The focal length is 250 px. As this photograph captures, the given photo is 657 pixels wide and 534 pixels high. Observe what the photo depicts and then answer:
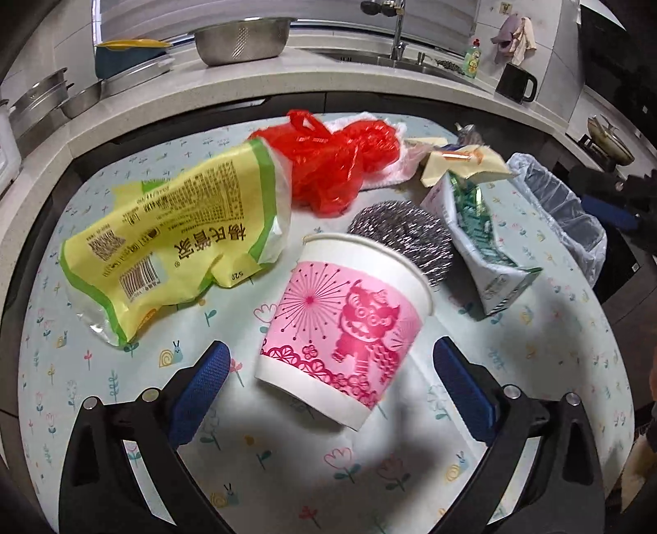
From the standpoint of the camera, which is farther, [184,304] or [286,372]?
[184,304]

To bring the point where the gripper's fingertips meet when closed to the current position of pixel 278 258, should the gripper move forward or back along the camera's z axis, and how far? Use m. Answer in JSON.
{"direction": "forward", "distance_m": 0.052}

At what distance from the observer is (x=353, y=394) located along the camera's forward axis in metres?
0.097

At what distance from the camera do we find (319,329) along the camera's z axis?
107mm

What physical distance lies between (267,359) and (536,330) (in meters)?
0.211

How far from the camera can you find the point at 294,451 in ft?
0.358

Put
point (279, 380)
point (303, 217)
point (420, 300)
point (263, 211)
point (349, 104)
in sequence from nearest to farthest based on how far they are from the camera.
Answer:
point (279, 380) < point (420, 300) < point (263, 211) < point (303, 217) < point (349, 104)

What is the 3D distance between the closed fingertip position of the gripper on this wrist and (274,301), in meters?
0.049

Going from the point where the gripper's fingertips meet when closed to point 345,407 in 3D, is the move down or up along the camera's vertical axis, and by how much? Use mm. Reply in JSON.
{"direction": "down", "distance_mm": 25}

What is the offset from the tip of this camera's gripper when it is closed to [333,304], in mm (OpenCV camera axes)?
(2, -18, -19)

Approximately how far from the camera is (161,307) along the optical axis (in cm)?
15.2

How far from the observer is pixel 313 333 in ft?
0.350

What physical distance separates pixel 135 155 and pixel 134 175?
3.00 inches

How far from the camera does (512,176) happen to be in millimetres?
199

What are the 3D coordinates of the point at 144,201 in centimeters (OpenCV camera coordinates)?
(-9.5, -3.3, 10.1)

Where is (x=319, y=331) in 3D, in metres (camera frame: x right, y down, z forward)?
(-0.004, 0.028, 0.107)

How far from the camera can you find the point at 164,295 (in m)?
0.135

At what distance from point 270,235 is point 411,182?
0.175 metres

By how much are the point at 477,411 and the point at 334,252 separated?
95 mm

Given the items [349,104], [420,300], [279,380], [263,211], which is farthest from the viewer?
[349,104]

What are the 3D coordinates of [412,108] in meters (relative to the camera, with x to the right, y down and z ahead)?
(0.182, -0.349, 0.459)

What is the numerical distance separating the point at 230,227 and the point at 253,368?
0.090 m

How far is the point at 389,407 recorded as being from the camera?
127 millimetres

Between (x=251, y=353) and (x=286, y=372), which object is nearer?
(x=286, y=372)

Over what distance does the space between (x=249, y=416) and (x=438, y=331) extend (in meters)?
0.131

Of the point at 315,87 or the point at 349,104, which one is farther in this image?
the point at 349,104

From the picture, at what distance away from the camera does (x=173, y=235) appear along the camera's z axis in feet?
0.442
